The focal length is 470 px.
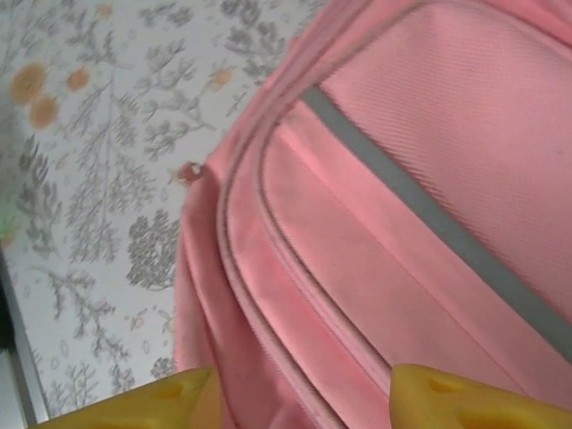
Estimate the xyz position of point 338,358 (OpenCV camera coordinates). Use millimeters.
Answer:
(20, 55, 178)

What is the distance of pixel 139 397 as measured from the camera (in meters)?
0.078

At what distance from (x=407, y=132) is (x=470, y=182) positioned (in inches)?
1.35

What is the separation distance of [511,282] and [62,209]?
1.010ft

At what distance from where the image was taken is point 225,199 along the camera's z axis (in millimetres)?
231

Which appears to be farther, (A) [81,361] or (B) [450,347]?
(A) [81,361]

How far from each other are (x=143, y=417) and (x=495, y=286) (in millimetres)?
141

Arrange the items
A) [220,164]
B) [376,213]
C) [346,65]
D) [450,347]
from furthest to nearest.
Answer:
[220,164]
[346,65]
[376,213]
[450,347]

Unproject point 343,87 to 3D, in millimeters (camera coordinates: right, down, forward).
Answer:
(26, -59, 213)

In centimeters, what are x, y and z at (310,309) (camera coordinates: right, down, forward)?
(1.0, 3.9, 18.9)

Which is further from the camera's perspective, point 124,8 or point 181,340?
point 124,8

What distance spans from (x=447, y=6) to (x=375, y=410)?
0.182m

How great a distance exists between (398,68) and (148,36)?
0.786 ft

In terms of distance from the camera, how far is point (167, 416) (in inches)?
2.79

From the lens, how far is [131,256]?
314 millimetres

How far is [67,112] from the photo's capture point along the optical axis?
375mm

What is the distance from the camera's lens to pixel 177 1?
1.218 feet

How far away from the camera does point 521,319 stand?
165mm

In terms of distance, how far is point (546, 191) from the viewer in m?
0.179

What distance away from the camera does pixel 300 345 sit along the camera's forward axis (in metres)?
0.185

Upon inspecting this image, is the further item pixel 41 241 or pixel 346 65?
pixel 41 241

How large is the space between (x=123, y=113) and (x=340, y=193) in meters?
0.225

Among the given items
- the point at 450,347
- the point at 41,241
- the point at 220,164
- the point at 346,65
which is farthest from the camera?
the point at 41,241
